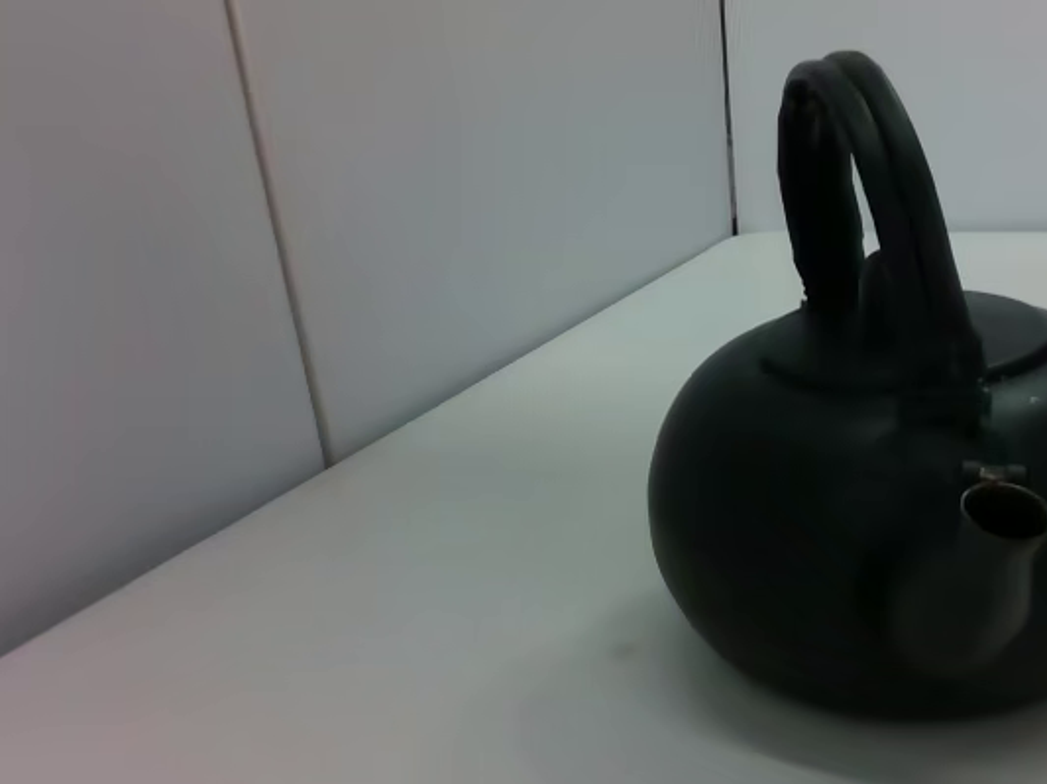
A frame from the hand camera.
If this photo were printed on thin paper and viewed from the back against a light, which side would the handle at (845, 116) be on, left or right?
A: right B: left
B: left
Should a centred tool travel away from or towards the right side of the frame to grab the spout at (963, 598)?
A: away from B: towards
B: towards
